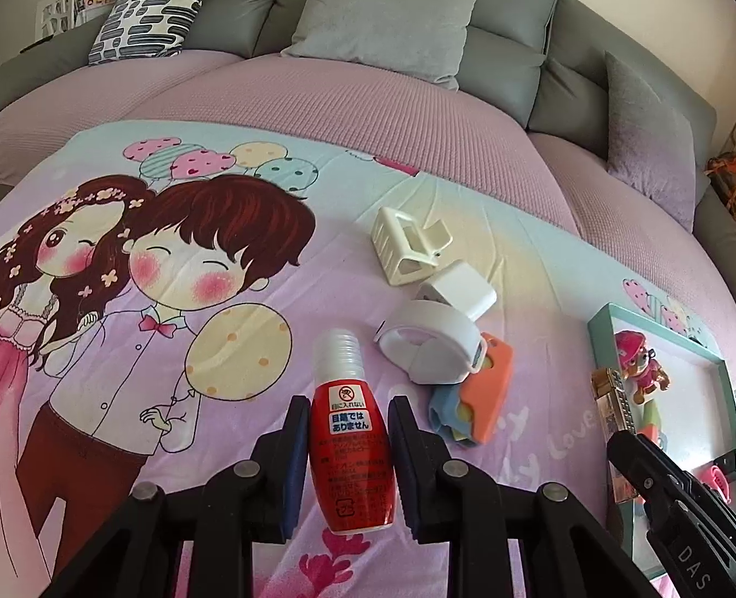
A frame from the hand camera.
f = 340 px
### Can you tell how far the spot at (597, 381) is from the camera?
16.3 cm

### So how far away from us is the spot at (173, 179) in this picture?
25.5 cm

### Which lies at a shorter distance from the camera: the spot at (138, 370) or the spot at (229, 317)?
the spot at (138, 370)

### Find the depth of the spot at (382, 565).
12.8 cm

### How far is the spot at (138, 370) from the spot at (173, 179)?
18.4 cm

